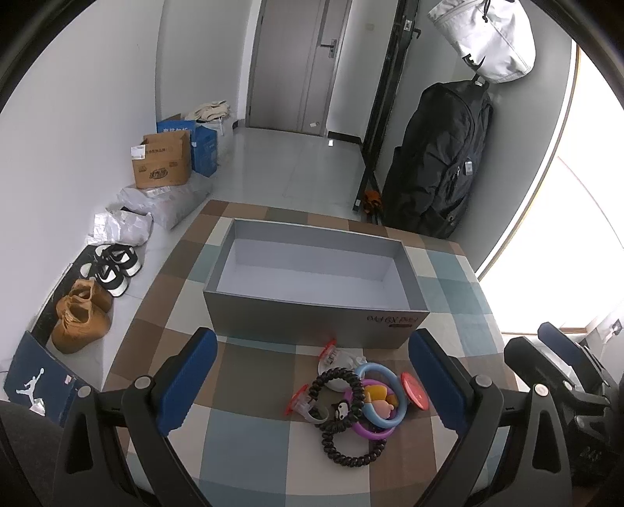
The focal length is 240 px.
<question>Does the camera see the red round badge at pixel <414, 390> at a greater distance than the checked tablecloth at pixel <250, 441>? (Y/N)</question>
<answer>Y</answer>
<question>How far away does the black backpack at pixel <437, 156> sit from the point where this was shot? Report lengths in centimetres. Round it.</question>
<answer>42 cm</answer>
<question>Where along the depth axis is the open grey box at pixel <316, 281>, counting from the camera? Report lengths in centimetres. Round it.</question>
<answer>27 cm</answer>
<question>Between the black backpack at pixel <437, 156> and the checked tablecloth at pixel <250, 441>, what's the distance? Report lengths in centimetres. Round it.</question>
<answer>55 cm</answer>
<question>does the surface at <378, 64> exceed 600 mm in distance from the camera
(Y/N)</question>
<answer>Y</answer>
